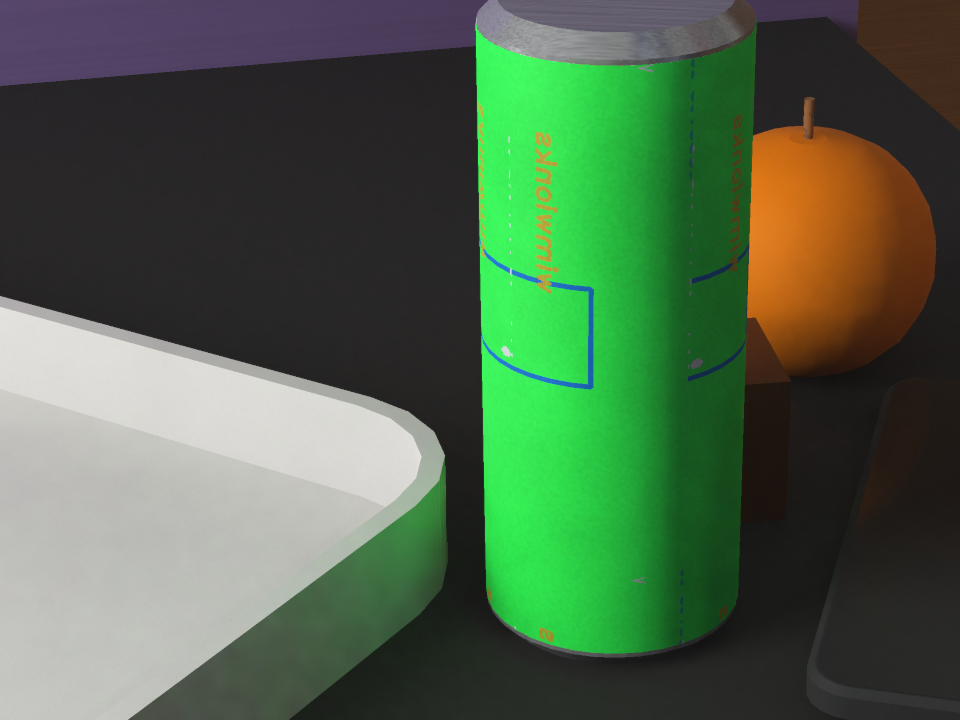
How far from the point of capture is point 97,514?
1.814ft

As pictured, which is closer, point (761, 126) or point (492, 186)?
point (492, 186)

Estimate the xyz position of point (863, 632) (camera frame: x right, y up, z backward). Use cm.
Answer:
(7.7, -5.5, -49.2)

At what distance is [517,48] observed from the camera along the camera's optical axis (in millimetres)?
446

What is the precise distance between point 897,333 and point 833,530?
7.3cm

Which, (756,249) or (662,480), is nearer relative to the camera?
(662,480)

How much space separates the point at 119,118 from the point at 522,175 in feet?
1.220

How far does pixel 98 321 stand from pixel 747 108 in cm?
25.2

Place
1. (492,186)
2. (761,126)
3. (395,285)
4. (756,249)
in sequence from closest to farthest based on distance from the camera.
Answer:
(492,186), (756,249), (395,285), (761,126)

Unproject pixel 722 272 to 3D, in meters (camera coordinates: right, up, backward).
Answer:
(0.046, 0.017, -0.466)

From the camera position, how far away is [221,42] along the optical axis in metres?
0.845

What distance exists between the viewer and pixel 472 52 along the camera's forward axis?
85.9 cm

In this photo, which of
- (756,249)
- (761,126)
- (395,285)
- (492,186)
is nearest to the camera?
(492,186)

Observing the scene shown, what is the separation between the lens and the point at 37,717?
1.570 ft

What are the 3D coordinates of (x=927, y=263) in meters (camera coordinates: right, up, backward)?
(0.109, 0.024, -0.597)

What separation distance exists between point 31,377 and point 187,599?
0.110m

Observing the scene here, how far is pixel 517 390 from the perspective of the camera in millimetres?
477

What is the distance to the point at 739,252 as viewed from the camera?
47.0cm

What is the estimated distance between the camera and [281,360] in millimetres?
632

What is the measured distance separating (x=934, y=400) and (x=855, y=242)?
0.043 m

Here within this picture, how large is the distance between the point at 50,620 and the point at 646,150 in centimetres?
16.5

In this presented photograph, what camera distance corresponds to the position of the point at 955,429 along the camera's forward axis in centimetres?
57.2
